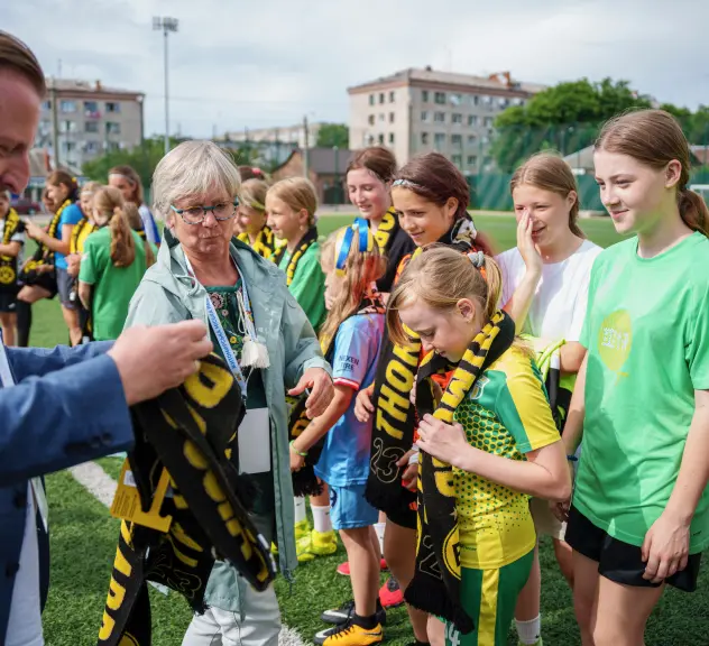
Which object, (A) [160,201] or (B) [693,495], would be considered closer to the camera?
(B) [693,495]

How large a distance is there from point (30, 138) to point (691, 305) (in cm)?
170

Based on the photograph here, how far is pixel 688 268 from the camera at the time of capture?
1977 millimetres

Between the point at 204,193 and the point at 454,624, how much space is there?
157 cm

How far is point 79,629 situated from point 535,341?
2440 mm

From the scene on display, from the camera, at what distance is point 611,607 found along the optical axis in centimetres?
207

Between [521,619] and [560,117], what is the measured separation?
7089 cm

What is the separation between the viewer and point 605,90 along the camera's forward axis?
69.3 m

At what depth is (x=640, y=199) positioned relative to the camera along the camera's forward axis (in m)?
2.07

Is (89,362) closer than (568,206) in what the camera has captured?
Yes

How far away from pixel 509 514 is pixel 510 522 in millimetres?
23

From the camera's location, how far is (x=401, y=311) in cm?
220

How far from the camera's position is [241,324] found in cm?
234

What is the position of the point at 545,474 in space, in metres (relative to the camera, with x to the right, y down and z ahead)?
(0.55, 0.44, 1.99)

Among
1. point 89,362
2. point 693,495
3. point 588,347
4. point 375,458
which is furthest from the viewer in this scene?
point 375,458

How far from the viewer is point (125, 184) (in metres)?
7.30

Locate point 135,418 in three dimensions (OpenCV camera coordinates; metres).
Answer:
(-0.43, 0.19, 1.34)

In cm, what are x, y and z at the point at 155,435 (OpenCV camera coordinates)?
(-38, 21, 130)

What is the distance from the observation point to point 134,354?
3.81 ft

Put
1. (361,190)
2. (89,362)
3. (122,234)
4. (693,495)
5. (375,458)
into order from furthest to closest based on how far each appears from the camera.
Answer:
(122,234), (361,190), (375,458), (693,495), (89,362)

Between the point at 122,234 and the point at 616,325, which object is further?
the point at 122,234

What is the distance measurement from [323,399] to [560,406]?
97 centimetres

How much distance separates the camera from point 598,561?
7.20 feet
